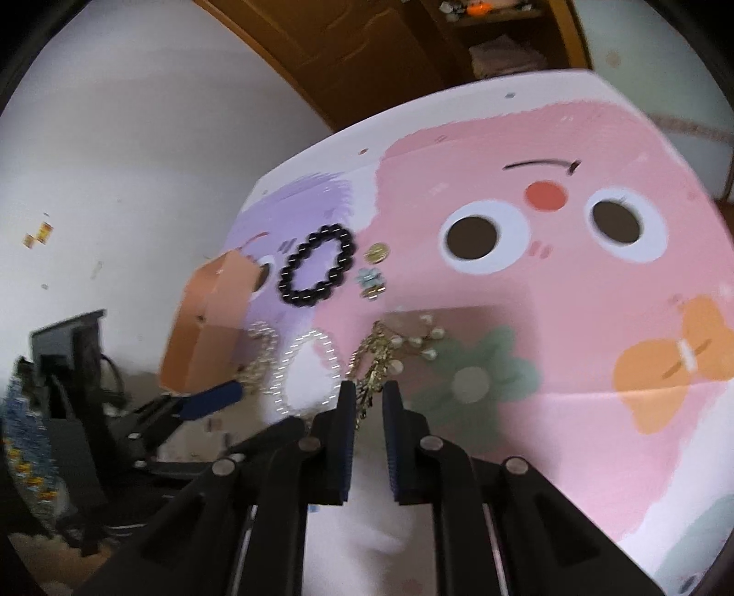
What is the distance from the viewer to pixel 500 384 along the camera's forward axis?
0.446ft

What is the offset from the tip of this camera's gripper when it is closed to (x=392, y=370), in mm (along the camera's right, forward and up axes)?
(14, 43, 3)

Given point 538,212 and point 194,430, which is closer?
point 538,212

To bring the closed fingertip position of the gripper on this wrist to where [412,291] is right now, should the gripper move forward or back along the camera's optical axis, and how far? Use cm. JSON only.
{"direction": "forward", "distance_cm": 6.4}

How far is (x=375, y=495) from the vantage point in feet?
0.47

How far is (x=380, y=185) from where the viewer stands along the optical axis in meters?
0.27

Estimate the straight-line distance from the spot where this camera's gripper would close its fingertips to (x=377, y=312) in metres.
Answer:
0.08

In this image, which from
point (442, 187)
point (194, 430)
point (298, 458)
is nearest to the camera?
point (298, 458)

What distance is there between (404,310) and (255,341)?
0.16m

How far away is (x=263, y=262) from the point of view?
33.3cm

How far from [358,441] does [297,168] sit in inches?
17.15

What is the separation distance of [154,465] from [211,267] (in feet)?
0.98

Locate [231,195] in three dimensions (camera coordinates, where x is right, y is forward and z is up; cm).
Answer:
(-53.8, 94.6, 47.8)

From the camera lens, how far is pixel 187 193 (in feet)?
2.58

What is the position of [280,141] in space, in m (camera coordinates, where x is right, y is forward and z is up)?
(-0.424, 1.121, 0.843)

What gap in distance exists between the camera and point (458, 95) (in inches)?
11.13

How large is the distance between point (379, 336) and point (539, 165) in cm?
19.2

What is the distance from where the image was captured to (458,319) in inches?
6.52

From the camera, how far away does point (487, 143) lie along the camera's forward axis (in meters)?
0.22

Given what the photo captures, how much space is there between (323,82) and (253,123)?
0.49m

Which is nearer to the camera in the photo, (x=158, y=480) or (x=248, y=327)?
(x=158, y=480)

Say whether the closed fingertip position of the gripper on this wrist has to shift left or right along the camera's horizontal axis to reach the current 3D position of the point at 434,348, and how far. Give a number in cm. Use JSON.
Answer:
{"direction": "right", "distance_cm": 3.9}

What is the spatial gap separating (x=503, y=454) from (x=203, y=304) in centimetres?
41.5

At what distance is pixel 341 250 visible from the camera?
24.1 cm

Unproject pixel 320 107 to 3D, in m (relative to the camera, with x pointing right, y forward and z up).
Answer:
(-0.272, 1.281, 1.209)

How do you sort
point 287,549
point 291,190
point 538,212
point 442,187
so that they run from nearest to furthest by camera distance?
point 287,549
point 538,212
point 442,187
point 291,190
